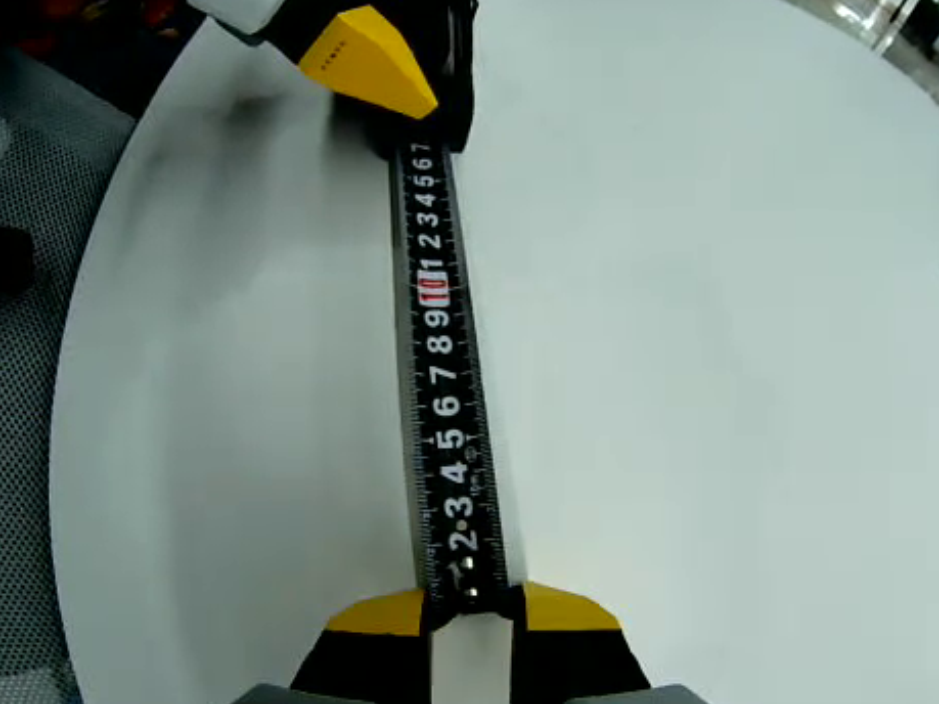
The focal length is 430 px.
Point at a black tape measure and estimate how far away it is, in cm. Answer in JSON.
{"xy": [449, 438], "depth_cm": 11.9}
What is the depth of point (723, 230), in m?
0.159
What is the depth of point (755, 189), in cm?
16.7
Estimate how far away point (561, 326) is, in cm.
14.7
